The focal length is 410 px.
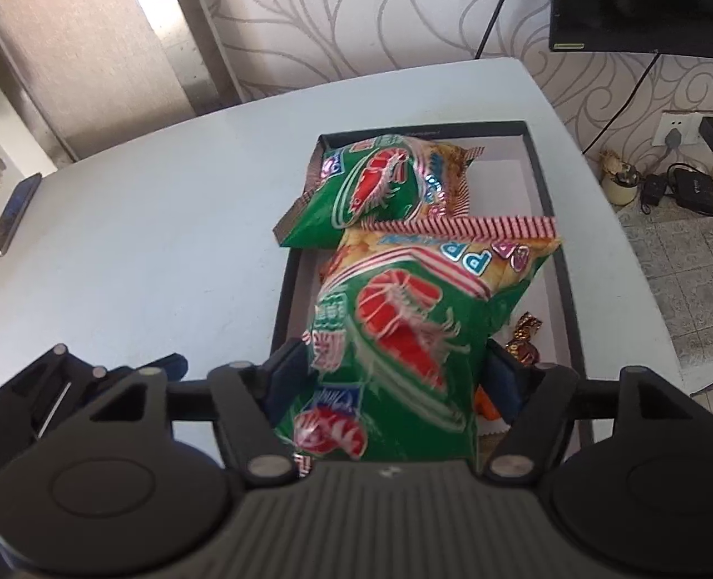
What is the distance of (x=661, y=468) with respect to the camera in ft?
0.155

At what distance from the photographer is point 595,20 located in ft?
1.200

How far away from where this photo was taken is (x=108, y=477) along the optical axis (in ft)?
0.170

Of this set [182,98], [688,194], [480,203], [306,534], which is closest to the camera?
[306,534]

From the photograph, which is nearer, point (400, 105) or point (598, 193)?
point (598, 193)

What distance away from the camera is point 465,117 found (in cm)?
36.1

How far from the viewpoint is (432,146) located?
0.251 m

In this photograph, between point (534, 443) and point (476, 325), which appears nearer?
point (534, 443)

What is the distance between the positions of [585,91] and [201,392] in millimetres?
705

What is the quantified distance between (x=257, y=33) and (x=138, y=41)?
0.559ft

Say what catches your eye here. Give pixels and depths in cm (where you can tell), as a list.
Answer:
- green shrimp-chip bag (402,344): 10.8 cm
- phone (13,216)
- power strip (697,191): 62.6 cm
- dark snack tray (549,303): 24.7 cm

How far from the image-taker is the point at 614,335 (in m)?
0.226

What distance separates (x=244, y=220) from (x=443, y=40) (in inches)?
15.29

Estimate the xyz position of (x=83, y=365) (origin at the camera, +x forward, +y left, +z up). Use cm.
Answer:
(17.3, 13.8, -4.2)

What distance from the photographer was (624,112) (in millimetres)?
569

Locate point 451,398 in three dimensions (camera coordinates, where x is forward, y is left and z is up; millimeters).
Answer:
(108, -26, -30)

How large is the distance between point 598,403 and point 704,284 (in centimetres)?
75.2

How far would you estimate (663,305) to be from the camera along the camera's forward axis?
56.8 cm
